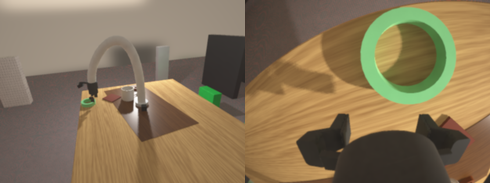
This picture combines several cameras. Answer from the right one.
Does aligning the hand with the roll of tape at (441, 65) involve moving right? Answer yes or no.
yes

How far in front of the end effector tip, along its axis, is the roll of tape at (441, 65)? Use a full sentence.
Moving straight along its axis, the tool tip reaches the level of the roll of tape at (441, 65) after 1.4 in.

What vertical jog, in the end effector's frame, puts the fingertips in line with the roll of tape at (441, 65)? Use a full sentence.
The gripper-frame vertical offset from the gripper line to the roll of tape at (441, 65) comes out to 2.1 in up.

